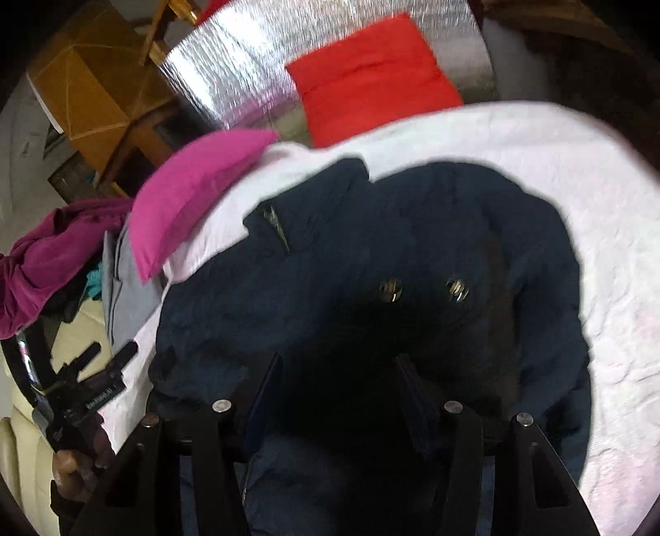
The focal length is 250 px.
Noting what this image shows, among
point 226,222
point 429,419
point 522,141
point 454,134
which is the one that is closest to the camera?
point 429,419

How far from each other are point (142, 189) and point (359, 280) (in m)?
0.628

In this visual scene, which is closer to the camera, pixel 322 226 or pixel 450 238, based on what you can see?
pixel 450 238

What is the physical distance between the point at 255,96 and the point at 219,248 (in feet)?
1.942

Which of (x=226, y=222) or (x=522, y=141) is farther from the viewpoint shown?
(x=226, y=222)

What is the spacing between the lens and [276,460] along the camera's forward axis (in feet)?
0.483

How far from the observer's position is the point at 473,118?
330 mm

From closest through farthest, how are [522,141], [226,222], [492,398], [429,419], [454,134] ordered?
[429,419], [492,398], [522,141], [454,134], [226,222]

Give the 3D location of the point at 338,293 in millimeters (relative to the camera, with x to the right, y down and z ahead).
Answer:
(3, 3, 171)

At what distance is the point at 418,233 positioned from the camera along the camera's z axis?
0.637ft

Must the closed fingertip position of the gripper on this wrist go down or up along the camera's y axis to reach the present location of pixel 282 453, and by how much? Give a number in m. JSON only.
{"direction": "down", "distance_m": 0.078}

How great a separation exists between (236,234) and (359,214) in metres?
0.316

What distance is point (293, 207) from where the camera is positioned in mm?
282

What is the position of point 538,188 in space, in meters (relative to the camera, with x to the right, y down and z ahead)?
(0.218, -0.109, 0.190)

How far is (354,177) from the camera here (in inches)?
11.08

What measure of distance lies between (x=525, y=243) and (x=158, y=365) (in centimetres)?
40.4

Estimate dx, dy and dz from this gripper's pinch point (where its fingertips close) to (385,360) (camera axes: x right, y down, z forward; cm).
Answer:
(2.8, 0.4, 0.9)

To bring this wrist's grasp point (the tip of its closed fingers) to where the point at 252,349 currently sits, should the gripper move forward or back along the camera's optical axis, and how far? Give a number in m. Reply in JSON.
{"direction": "forward", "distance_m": 0.045}

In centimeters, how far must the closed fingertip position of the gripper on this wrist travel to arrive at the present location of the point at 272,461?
10.0

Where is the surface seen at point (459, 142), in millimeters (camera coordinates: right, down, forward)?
(189, -224, 302)

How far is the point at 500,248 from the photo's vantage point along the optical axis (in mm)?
140

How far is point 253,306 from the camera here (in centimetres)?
20.1

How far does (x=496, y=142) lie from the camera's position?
265 mm

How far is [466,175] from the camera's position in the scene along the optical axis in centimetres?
19.6

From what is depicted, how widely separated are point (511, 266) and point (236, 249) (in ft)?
1.151

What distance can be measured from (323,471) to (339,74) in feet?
2.533
